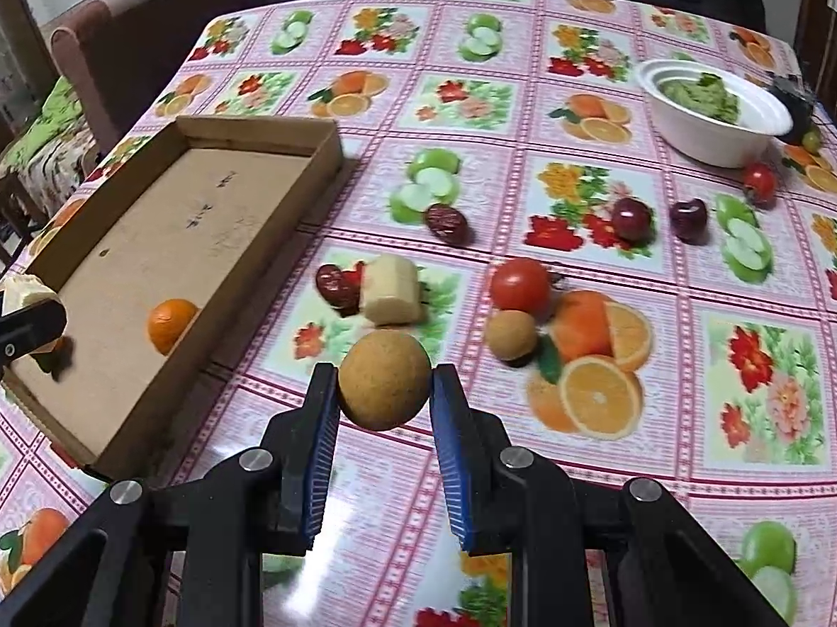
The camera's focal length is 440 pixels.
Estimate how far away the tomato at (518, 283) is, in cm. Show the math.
Actual span ≈ 3.3 cm
Edges: (490, 280), (551, 288)
Span in pixels = sqrt((551 - 490)^2 + (288 - 280)^2) = 62 px
Distance from the camera = focal length * actual span / span in pixels = 440 * 3.3 / 62 = 23.4 cm
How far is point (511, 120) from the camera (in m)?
0.357
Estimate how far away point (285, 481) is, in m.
0.069
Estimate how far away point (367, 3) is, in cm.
49.7
